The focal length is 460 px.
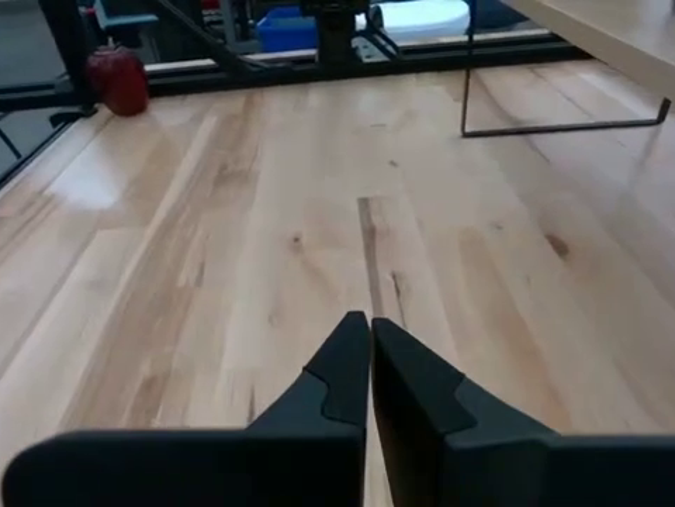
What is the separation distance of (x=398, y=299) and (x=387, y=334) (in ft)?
0.676

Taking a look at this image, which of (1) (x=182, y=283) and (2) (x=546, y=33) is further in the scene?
(2) (x=546, y=33)

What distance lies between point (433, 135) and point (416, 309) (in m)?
0.260

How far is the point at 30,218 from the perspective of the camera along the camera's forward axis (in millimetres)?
409

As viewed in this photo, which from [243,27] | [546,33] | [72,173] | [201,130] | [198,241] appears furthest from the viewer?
[243,27]

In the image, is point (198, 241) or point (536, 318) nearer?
point (536, 318)

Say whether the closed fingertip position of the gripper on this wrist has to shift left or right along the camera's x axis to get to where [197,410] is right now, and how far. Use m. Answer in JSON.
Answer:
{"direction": "left", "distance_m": 0.083}

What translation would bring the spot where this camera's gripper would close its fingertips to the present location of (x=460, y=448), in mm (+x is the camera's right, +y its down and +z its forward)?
(6, 4, -56)

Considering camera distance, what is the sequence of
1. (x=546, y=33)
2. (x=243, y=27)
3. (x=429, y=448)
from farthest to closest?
(x=243, y=27) → (x=546, y=33) → (x=429, y=448)

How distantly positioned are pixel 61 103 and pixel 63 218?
0.355 m

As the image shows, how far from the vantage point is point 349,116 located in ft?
1.792

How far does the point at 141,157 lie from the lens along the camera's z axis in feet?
1.637

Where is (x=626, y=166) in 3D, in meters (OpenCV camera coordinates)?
(0.256, -0.077, 0.408)

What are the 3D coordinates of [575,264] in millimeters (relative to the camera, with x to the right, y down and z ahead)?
(161, 7, 311)

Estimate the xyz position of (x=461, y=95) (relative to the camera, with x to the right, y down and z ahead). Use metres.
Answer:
(0.155, -0.197, 0.573)

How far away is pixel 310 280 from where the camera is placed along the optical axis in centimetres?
31.6

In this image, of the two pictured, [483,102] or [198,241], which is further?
[483,102]

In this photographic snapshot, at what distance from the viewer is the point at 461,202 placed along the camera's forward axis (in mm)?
381

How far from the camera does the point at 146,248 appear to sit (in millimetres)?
360

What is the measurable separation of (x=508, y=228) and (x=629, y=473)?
1.085 ft

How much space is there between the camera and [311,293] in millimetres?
306

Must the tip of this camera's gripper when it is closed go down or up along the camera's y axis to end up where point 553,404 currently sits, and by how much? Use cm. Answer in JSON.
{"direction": "down", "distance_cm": 5.6}

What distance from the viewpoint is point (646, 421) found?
0.219m

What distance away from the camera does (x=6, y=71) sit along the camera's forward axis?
11.657 ft

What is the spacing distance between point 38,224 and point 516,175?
0.431 metres

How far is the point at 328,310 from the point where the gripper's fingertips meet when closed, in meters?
0.185

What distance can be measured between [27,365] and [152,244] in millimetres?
126
